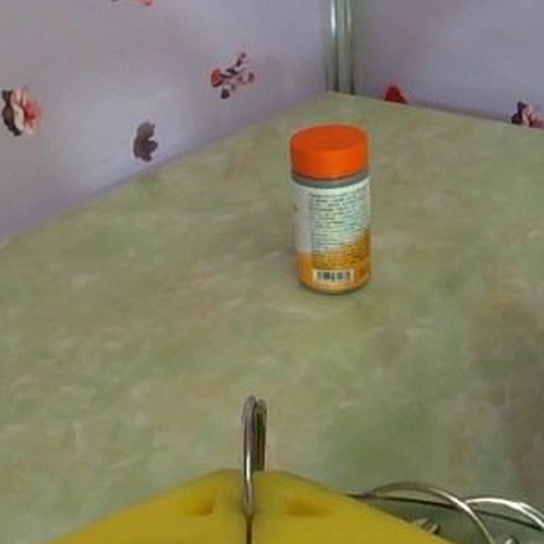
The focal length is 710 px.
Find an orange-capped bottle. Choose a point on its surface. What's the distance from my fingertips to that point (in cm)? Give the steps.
Where the fingertips would meet: pixel (249, 464), depth ≈ 9.5 cm
Orange-capped bottle: pixel (326, 154), depth ≈ 45.0 cm
Forward = object depth - fingertip depth = 45.0 - 9.5 = 35.5 cm
Right of the fingertips ≈ 5.3 cm
Down from the fingertips ≈ -8.6 cm
Total distance = sqrt(forward^2 + right^2 + down^2) = sqrt(35.5^2 + 5.3^2 + (-8.6)^2) = 36.9 cm
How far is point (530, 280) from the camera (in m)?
0.492
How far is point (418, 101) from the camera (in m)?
0.885
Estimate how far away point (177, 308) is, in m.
0.506
